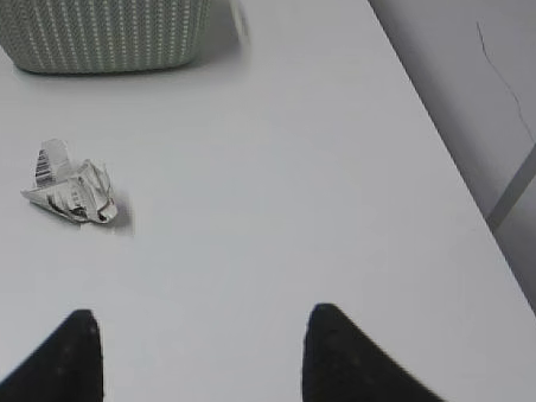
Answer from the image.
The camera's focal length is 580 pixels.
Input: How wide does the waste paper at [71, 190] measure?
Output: 0.046m.
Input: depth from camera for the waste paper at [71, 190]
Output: 0.419m.
